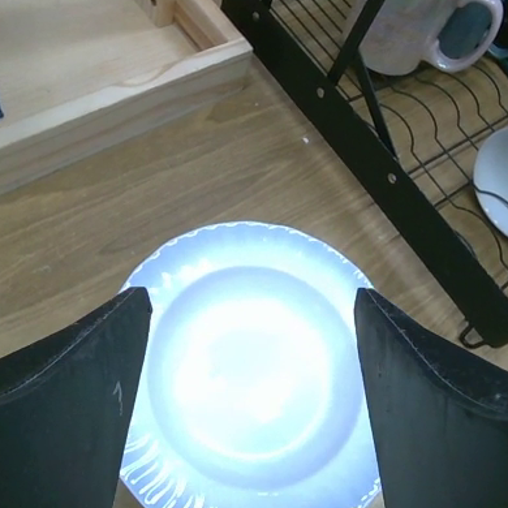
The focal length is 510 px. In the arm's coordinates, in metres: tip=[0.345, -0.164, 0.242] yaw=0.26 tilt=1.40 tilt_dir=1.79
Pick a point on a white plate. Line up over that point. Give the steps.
White plate: pixel (250, 446)
Going straight down, the gripper lands at: (187, 421)
Error right in the image ≈ 0.040 m
Error up in the image ≈ -0.014 m
Image right, in the arm's axes = (cos(yaw), sin(yaw)) = (cos(0.26), sin(0.26)) = (0.966, 0.257)
Image up, in the arm's axes = (-sin(yaw), cos(yaw)) = (-0.257, 0.966)
Move = error right × image right + error up × image up = 0.040 × (0.966, 0.257) + (-0.014) × (-0.257, 0.966) = (0.042, -0.003) m
Target = tip + move = (0.345, -0.164) + (0.042, -0.003) = (0.387, -0.167) m
Distance to move = √(0.042² + (-0.003)²) = 0.042 m
Lined up already (within 0.02 m)? 0.042 ≥ 0.02, so no
